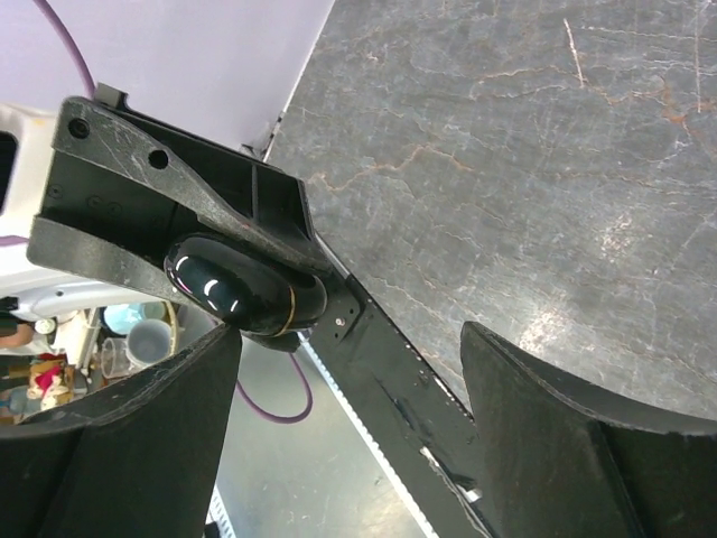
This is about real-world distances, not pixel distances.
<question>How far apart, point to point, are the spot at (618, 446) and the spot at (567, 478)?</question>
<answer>0.019 meters</answer>
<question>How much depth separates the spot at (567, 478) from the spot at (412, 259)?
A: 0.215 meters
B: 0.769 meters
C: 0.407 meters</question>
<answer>C</answer>
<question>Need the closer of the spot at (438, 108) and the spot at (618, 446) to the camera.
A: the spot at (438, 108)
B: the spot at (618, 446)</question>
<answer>B</answer>
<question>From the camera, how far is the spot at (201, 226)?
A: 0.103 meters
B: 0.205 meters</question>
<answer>B</answer>
